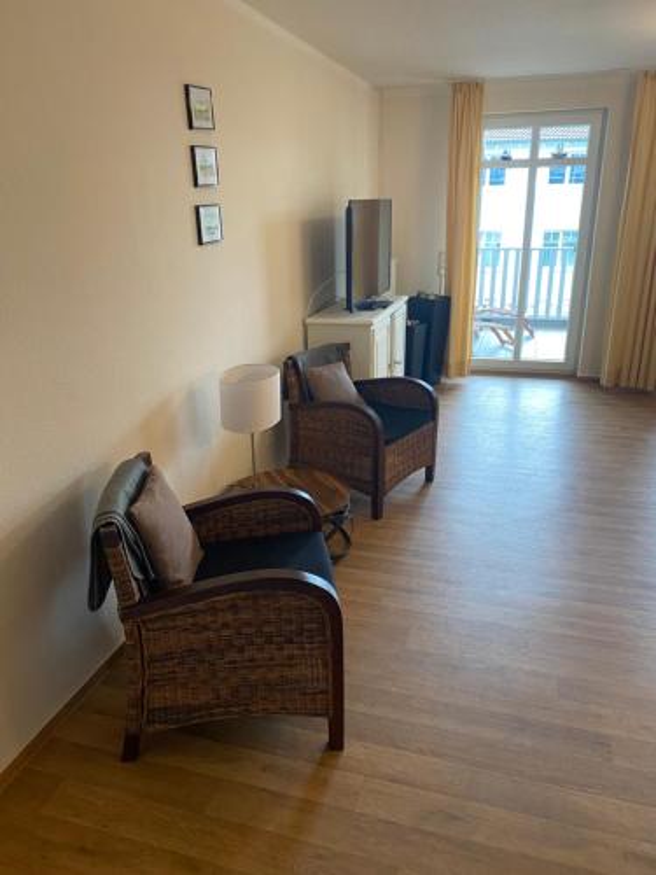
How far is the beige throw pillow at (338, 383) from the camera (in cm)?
340.2
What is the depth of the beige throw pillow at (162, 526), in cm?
187.2
